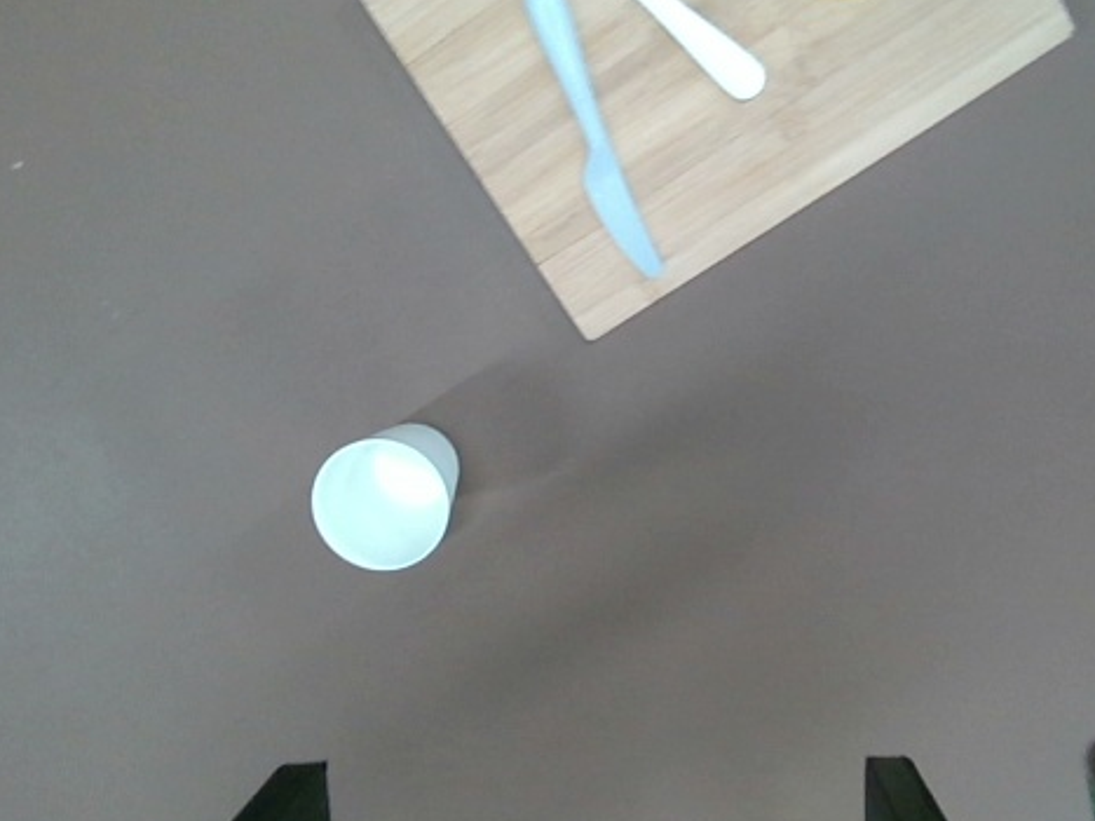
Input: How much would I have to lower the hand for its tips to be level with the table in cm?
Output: 41.5 cm.
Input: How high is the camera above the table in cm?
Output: 55.9 cm.
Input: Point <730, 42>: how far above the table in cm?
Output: 1.6 cm.
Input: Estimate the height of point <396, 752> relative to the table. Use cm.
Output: 0.0 cm.
